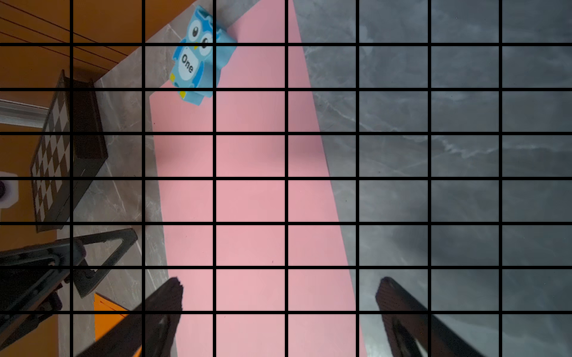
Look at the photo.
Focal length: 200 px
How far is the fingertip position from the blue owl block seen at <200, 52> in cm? 18.9 centimetres.
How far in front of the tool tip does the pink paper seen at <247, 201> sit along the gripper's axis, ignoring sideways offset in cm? 8.3 centimetres.
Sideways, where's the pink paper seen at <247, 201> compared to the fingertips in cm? Left by 2.9 centimetres.
